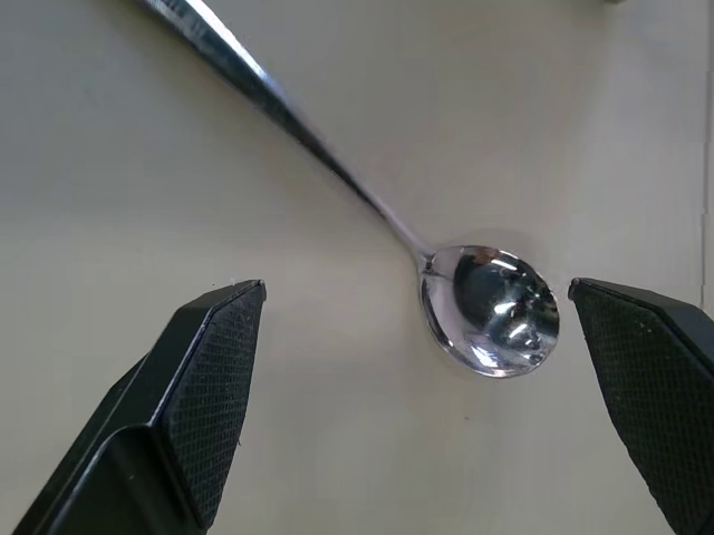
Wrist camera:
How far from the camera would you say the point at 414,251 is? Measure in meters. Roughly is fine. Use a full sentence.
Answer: The z-distance from the camera to the point at 414,251 is 0.15 meters.
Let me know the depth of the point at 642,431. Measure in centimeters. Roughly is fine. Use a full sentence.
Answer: The distance from the camera to the point at 642,431 is 8 centimeters.
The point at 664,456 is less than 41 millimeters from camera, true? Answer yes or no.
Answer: No
